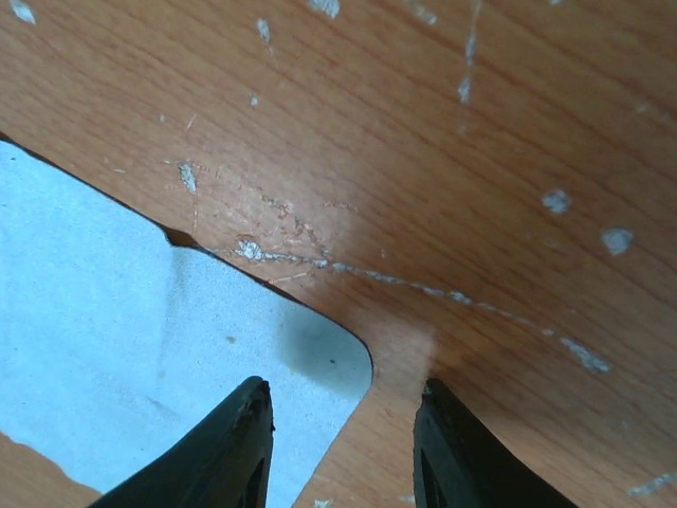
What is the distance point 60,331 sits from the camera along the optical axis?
0.129 metres

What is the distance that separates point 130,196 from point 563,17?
0.308ft

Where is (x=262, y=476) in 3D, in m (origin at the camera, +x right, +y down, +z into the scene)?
(-0.016, 0.047, 0.086)

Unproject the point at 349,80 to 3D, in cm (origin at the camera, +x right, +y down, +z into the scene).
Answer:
(0.2, -3.0, 7.3)

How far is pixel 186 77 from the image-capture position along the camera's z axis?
0.082m

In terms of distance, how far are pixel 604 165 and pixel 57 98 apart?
0.113m

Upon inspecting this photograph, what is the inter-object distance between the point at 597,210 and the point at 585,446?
2.12 inches

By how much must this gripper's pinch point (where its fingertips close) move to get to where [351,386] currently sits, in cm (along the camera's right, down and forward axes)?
(0.2, 0.1, 0.6)

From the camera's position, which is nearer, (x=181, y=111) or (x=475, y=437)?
(x=475, y=437)

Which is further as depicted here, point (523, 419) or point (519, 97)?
point (523, 419)

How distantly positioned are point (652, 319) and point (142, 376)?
130 mm

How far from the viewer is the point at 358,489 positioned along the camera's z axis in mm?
117

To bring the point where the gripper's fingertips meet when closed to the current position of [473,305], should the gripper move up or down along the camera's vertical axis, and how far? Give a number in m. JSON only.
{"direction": "up", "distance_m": 0.022}

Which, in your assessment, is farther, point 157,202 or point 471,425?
point 157,202

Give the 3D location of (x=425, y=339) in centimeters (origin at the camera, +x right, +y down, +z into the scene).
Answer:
(1.9, 1.9, 9.0)

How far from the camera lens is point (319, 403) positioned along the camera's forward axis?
10.8 cm

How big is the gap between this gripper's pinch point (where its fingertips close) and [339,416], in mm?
16

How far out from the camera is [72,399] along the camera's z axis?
14.4 centimetres

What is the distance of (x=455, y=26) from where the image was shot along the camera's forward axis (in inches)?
2.54

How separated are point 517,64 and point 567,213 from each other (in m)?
0.026

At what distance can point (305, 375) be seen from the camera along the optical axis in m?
0.105

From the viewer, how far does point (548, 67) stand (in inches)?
2.48

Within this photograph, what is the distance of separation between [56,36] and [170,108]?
3.0 centimetres

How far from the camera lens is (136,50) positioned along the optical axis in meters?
0.083

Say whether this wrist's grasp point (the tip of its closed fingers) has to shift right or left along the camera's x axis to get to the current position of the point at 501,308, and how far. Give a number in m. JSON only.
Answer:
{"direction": "right", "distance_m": 0.031}
